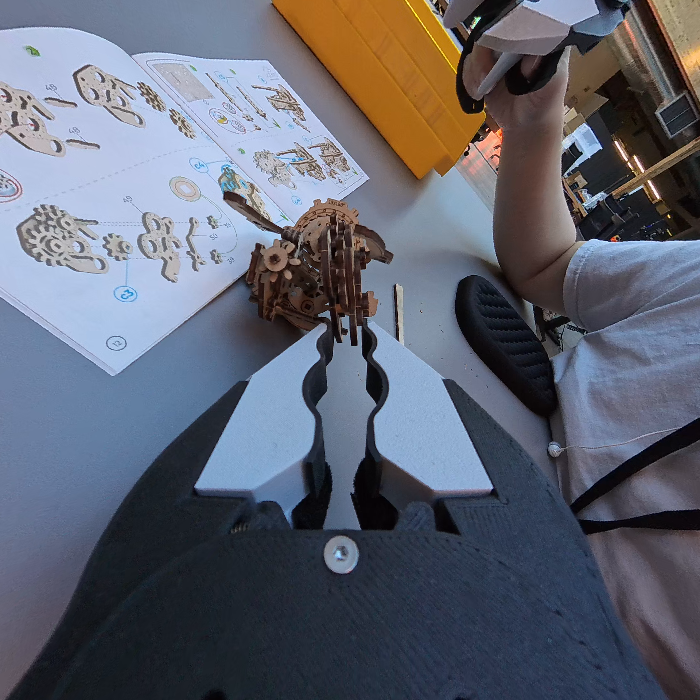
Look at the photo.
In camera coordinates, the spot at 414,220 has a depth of 354 millimeters.
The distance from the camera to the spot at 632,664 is 42 millimeters.
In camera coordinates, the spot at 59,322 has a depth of 110 millimeters.
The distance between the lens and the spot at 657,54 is 4432 millimeters.
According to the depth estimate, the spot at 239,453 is 72 millimeters from the camera.
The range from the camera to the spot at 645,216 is 4047 millimeters.
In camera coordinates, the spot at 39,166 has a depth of 125 millimeters.
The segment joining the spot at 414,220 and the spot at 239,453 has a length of 352 millimeters.
